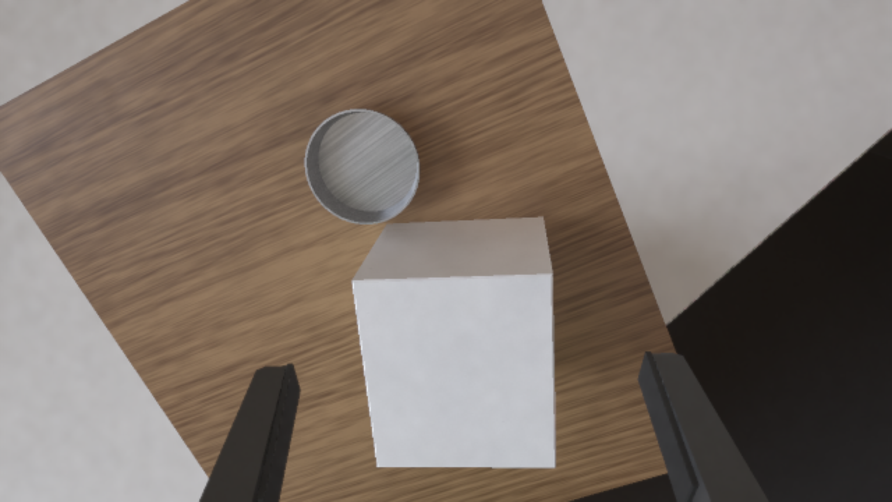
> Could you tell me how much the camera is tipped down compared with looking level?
69 deg
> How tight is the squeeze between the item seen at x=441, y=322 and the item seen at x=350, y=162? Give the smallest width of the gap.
5 millimeters
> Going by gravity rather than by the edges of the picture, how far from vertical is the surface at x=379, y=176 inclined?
90 deg
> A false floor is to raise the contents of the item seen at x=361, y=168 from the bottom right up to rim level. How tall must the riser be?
13 millimeters
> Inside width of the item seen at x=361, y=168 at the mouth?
54 millimeters
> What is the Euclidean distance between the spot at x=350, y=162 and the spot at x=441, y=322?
104 millimeters
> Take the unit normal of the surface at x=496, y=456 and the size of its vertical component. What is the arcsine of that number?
90 deg
